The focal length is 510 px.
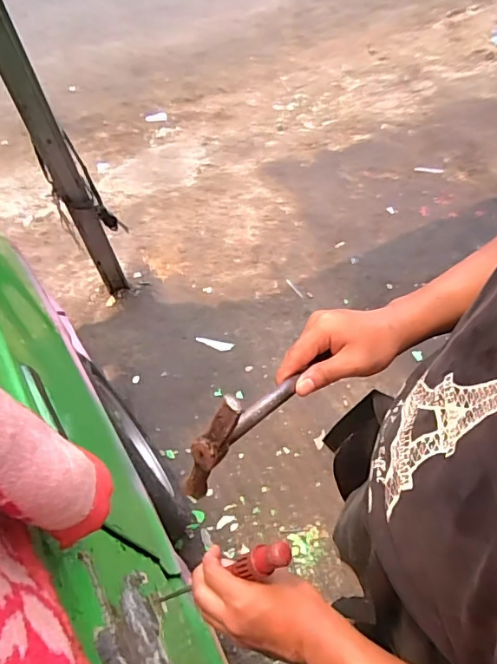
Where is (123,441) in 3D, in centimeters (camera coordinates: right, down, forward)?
(-24.8, 22.2, 103.7)

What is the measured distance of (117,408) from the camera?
1408 millimetres

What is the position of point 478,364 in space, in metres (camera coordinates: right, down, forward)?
(0.140, 0.019, 0.296)

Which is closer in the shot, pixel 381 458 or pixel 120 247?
pixel 381 458

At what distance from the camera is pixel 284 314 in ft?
5.639

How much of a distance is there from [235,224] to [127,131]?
102.5 cm

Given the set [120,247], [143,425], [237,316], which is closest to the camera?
[143,425]

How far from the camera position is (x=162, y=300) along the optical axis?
181.4cm

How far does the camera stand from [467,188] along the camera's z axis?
2.069 meters

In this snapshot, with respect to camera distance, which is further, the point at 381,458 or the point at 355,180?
the point at 355,180

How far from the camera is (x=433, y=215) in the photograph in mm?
1958

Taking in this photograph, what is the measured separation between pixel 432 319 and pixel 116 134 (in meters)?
2.592

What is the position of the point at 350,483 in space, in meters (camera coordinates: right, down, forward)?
(0.176, 0.260, 0.841)

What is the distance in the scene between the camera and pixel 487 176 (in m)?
2.144

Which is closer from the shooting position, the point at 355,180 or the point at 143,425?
the point at 143,425

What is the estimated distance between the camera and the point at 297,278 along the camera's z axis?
1834mm

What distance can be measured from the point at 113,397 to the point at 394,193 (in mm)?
1389

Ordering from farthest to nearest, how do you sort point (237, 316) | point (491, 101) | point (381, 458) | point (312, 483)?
point (491, 101)
point (237, 316)
point (312, 483)
point (381, 458)

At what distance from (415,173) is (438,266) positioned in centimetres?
59.3

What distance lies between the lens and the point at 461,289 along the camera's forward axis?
45.0 cm

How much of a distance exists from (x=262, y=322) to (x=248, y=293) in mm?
152

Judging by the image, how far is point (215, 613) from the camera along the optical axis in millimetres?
437

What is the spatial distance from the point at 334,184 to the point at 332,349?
1896mm
